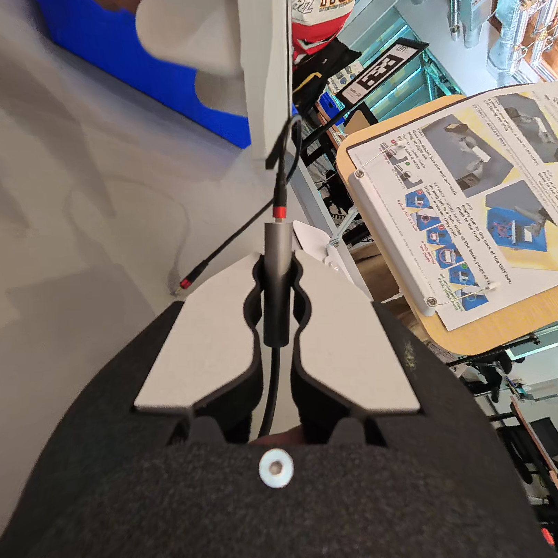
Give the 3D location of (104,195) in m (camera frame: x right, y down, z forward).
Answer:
(-0.128, -0.062, 0.203)

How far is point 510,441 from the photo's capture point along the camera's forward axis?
3.581 meters

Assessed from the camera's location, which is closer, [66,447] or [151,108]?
[66,447]

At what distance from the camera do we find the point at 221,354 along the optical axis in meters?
0.076

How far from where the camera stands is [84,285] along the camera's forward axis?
0.163m

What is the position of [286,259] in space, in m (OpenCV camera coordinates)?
(0.003, -0.009, 0.115)

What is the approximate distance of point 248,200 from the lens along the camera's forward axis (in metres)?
0.385

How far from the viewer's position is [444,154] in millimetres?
389

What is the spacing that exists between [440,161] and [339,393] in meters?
0.430

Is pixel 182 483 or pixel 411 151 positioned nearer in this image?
pixel 182 483

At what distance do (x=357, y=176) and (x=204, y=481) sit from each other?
1.297 ft

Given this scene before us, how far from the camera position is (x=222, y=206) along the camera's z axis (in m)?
0.324

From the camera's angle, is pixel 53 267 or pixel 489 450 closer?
pixel 489 450

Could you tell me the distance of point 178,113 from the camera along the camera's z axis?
346mm

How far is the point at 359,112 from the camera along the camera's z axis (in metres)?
2.606

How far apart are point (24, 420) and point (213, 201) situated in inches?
9.80

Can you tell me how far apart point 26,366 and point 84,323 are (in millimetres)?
32

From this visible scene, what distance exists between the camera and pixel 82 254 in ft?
0.558

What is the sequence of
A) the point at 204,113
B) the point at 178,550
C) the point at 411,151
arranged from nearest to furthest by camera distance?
the point at 178,550
the point at 204,113
the point at 411,151

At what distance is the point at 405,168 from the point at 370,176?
0.165 ft

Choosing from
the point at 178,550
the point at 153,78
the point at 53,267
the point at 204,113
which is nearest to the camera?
the point at 178,550

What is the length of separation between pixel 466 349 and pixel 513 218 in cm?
18.5

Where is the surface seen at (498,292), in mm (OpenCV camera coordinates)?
(272, 15, 344)
